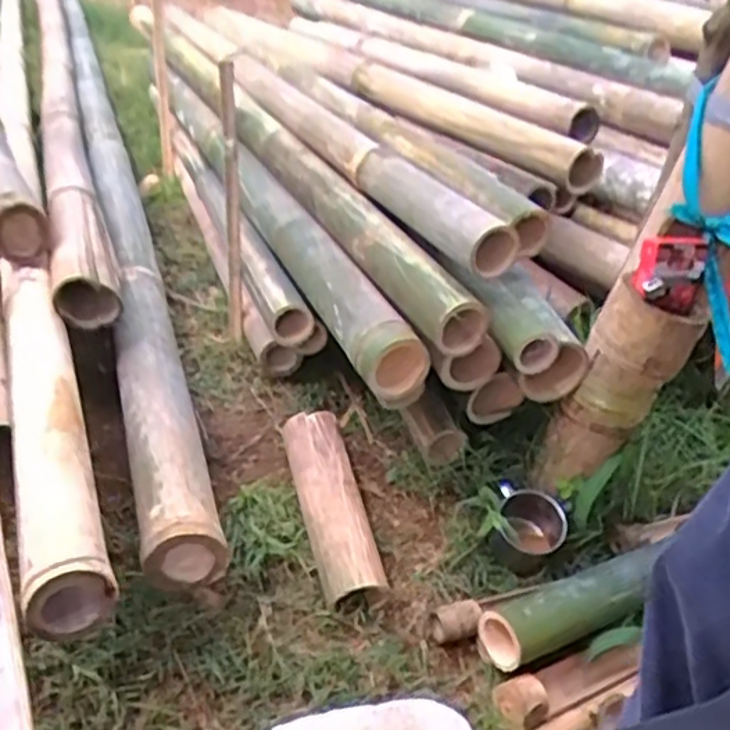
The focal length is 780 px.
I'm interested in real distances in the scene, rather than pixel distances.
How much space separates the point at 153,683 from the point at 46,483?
24.4 centimetres

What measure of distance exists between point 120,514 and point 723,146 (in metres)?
0.702

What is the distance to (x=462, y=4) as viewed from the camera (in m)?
1.845

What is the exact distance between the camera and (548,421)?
91.4 cm

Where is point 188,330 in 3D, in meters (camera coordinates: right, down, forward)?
(-0.259, -0.050, 1.139)

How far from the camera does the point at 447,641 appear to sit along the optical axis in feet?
2.701

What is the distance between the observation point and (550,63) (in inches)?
59.58

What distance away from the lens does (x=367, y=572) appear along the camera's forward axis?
0.797 metres

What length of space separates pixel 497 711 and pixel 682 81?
113.8cm

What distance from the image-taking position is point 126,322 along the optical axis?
0.999 metres

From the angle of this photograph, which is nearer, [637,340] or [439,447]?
[637,340]

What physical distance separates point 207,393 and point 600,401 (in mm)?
493

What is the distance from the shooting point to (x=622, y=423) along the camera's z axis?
0.875 meters

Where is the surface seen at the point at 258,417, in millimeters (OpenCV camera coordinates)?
(-135, 66, 986)

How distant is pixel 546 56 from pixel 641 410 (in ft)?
3.102

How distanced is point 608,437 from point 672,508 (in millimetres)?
230

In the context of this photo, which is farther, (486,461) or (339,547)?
(486,461)

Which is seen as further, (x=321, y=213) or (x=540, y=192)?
(x=540, y=192)

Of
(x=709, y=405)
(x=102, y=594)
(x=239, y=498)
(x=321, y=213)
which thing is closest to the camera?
(x=102, y=594)

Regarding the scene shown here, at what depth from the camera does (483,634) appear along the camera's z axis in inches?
30.94

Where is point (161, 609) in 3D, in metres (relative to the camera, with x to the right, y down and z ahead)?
(-0.200, 0.241, 0.766)

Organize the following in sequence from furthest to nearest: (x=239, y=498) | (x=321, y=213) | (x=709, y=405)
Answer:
1. (x=709, y=405)
2. (x=321, y=213)
3. (x=239, y=498)

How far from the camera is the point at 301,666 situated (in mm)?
775
